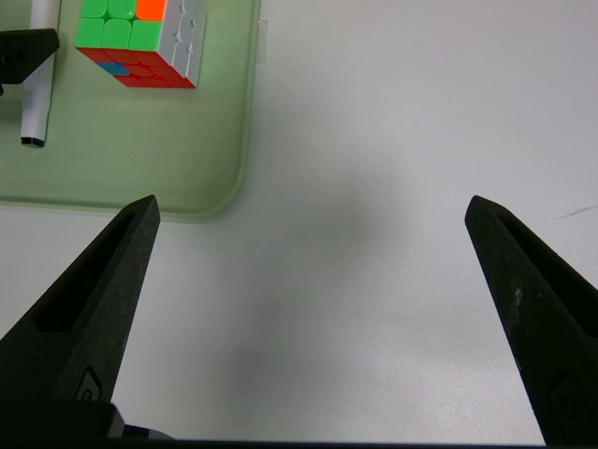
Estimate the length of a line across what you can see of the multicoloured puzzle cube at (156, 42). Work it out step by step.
Physical span ≈ 7.9 cm
Edge pixels: (75, 41), (202, 44)
Apparent span = sqrt((202 - 75)^2 + (44 - 41)^2) = 127 px
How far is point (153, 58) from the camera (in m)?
0.236
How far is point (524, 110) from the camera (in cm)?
23.9
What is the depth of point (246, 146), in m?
0.268
